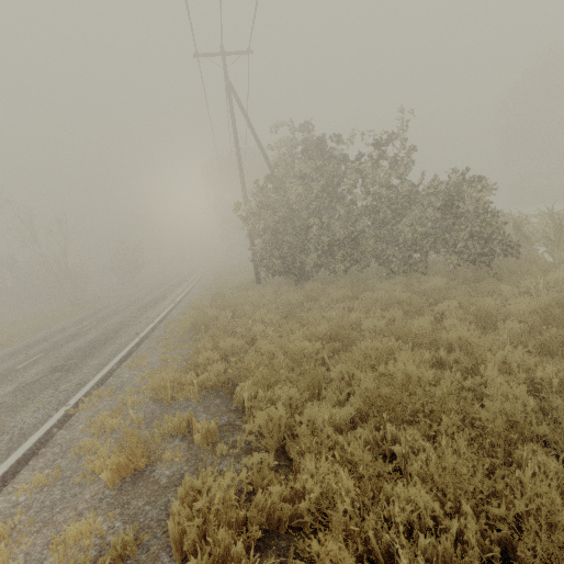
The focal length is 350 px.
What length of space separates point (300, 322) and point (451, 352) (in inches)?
169

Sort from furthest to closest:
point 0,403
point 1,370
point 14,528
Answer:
point 1,370 > point 0,403 > point 14,528

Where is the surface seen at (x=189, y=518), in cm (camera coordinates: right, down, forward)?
(-89, 225, 319)

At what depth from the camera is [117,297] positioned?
1206 inches

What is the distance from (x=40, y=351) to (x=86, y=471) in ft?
33.4

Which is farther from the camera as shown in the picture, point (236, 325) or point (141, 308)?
point (141, 308)

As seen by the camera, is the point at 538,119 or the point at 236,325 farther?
the point at 538,119

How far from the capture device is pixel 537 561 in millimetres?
2487

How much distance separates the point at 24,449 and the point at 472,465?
21.2 feet

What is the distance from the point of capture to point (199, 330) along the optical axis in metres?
11.0

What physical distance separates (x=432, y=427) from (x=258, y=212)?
1301 centimetres

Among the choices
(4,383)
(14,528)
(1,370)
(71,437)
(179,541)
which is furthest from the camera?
(1,370)

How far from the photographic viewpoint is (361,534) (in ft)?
9.12

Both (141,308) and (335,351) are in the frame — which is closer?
(335,351)

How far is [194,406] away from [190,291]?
19.1 m

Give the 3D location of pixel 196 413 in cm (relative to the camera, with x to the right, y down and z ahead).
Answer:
(-148, 228, 591)

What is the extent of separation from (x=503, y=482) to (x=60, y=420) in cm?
703

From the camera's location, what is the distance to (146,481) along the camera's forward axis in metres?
4.29

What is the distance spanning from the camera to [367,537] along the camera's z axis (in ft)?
9.76

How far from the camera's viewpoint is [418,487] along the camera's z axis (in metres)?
3.11

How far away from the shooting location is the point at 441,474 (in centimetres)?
314

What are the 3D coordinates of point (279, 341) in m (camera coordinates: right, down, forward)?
(-0.09, 1.36, 7.86)
